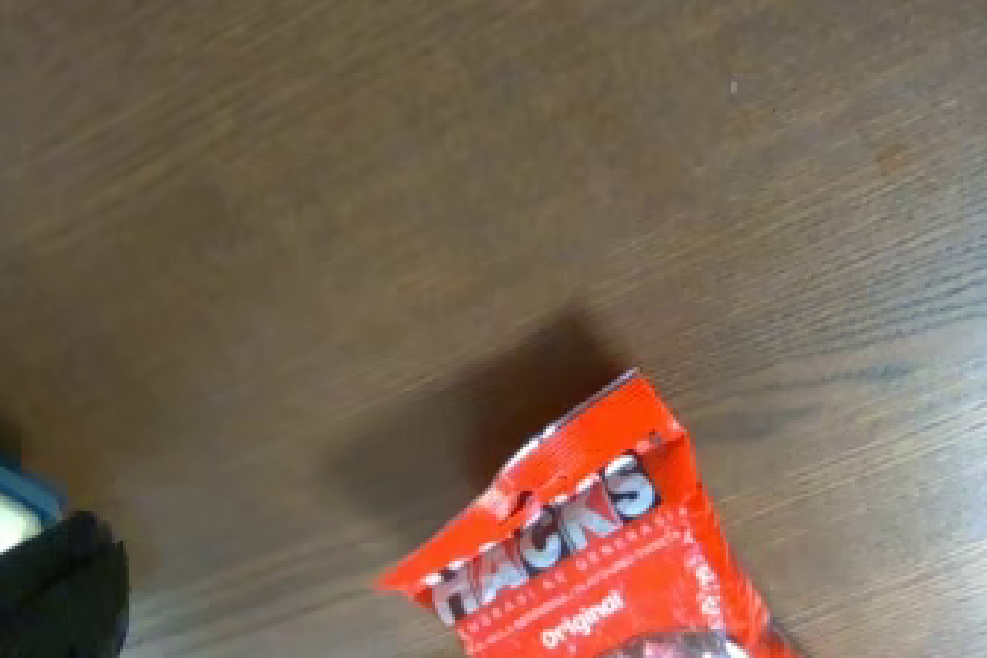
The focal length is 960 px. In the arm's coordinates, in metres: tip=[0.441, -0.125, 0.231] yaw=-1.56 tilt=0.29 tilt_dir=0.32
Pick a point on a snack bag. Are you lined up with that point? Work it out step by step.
Snack bag: at (588, 588)
Spot straight below the gripper: (640, 218)
Offset right in the picture ≈ -0.013 m
Offset up in the picture ≈ -0.119 m
Picture right, in the arm's axes = (cos(yaw), sin(yaw)) = (cos(-1.56), sin(-1.56)) = (0.011, -1.000)
Picture up, in the arm's axes = (-sin(yaw), cos(yaw)) = (1.000, 0.011)
Move = offset right * picture right + offset up * picture up = -0.013 * (0.011, -1.000) + (-0.119) * (1.000, 0.011) = (-0.119, 0.012) m
Goal = tip + move = (0.441, -0.125) + (-0.119, 0.012) = (0.322, -0.113) m
Length of the move = sqrt((-0.119)^2 + 0.012^2) = 0.120 m
Lined up (within 0.02 m)? 0.120 >= 0.02, so no
